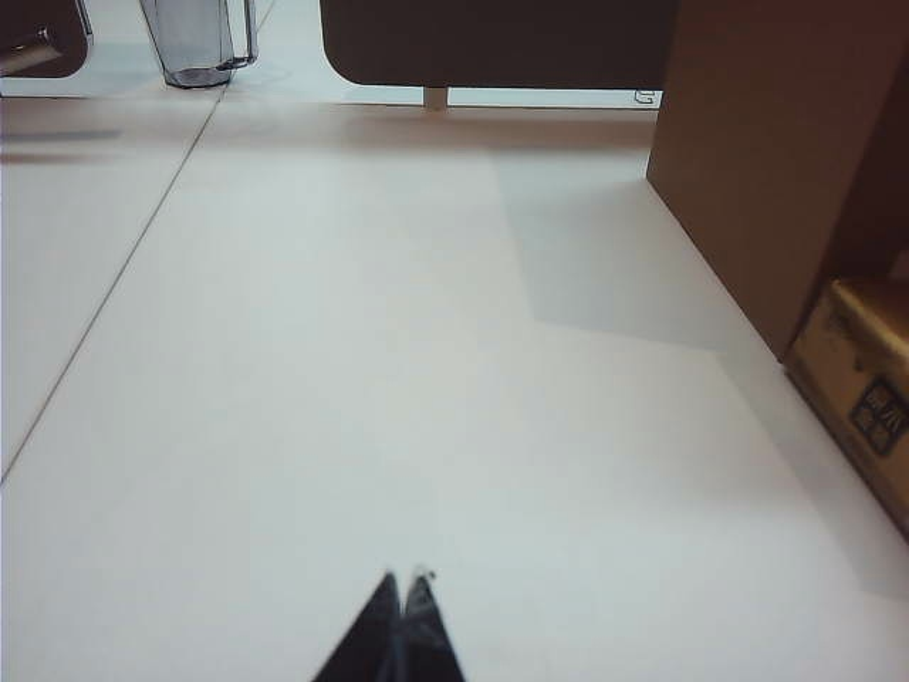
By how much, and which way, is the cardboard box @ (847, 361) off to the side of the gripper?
6.8 in right

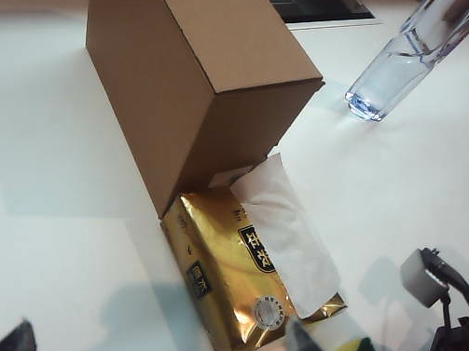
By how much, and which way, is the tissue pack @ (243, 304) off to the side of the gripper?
1.5 in right

